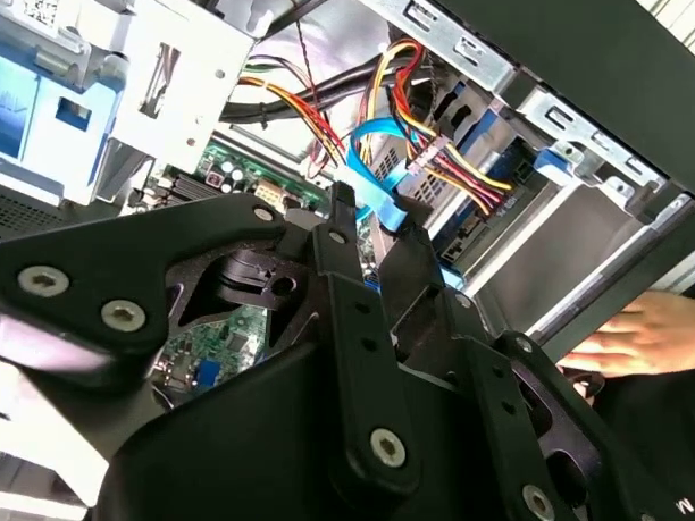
What's the range from the camera to the point at (x=419, y=154)? I need it in centimetres.
=> 18.4
Which has the larger depth value, the point at (x=444, y=74) or the point at (x=434, y=220)?
=> point at (x=444, y=74)
Depth estimate for the point at (x=285, y=183), please. I need it in centimetres.
=> 35.3
Not the pixel distance, the real one: how far is the point at (x=419, y=154) from the point at (x=434, y=220)? I need it in centimetres.
=> 5.4
Calculate the distance from the point at (x=285, y=183) to the point at (x=516, y=76). I need it in centimetres.
=> 21.8
Distance, the point at (x=399, y=10) to the point at (x=444, y=74)? I need it in centimetres.
=> 13.1
How far away from the viewer does the point at (x=516, y=76) sit? I need it in centimetres.
=> 16.6
